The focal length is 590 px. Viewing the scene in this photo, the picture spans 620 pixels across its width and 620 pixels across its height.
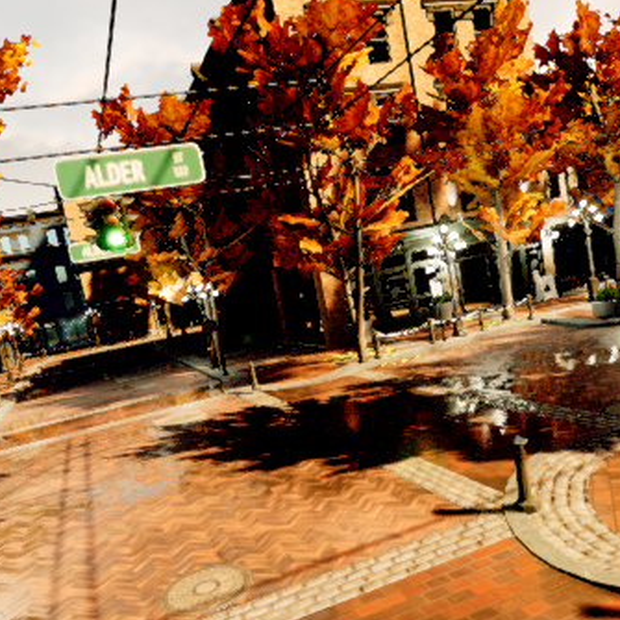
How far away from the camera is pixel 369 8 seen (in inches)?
690

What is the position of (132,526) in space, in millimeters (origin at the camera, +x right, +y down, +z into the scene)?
(-2689, 3288, 8550)

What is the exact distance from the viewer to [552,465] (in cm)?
799

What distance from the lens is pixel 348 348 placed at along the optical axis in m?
22.3

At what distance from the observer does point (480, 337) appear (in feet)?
64.5

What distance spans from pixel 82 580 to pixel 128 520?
1.77m

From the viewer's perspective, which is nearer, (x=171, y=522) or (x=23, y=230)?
(x=171, y=522)

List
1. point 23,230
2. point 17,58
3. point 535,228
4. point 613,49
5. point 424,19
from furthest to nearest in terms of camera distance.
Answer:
point 23,230
point 424,19
point 613,49
point 535,228
point 17,58

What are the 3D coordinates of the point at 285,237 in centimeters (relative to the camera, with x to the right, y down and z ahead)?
(-85, -230, 1999)

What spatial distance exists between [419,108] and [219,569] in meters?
20.9

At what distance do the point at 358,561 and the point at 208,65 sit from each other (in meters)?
28.2

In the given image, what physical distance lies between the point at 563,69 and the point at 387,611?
23312mm

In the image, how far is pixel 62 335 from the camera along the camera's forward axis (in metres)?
65.3

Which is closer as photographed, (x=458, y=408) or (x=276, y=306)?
(x=458, y=408)

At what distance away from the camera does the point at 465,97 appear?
20.5m

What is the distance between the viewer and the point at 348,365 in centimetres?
1848

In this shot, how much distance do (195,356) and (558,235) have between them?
695 inches

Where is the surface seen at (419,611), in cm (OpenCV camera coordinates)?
(99, 277, 522)

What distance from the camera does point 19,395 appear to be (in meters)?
27.7

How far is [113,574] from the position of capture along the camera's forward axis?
705 centimetres

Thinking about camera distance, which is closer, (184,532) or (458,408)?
(184,532)

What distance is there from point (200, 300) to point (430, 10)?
1430 centimetres

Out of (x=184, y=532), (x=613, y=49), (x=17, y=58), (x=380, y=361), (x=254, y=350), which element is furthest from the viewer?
(x=254, y=350)
